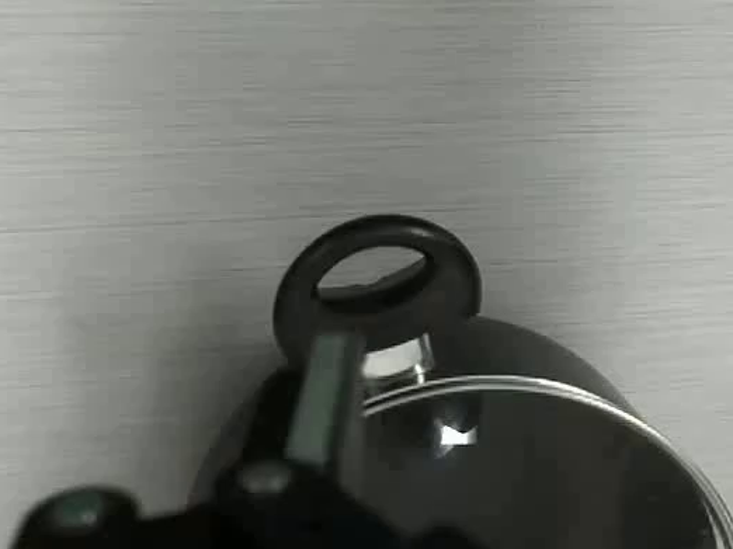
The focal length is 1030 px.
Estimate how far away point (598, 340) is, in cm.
54.9
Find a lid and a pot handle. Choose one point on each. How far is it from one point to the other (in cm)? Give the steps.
Lid: at (504, 458), depth ~ 52.7 cm
Pot handle: at (423, 296), depth ~ 40.9 cm
Offset in the image plane ~ 9.5 cm
Depth offset = 52.7 - 40.9 = 11.8 cm
Straight-line distance = sqrt(offset in the image plane**2 + depth offset**2) = sqrt(9.5**2 + 11.8**2) = 15.1 cm
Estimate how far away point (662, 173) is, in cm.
52.7
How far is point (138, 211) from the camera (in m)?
0.485
